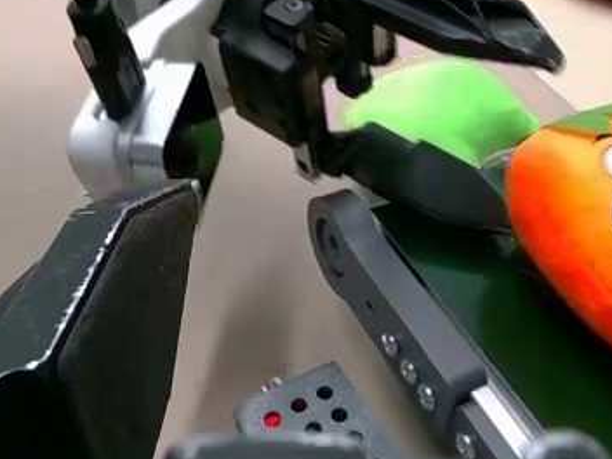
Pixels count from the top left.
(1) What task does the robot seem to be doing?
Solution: Handling soft toys
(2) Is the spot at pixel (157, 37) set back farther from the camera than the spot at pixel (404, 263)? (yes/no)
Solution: No.
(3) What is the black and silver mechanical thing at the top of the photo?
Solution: Another robot gripper
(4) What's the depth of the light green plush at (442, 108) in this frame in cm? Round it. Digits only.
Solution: 34
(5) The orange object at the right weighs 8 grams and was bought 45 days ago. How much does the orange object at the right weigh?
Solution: The orange object at the right weighs 8 grams.
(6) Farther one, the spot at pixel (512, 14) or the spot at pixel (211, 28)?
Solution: spot at pixel (211, 28)
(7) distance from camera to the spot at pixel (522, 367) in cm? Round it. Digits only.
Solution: 21
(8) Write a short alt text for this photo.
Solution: A black robot gripper reaches toward colourful soft-looking objects on a dark green surface.
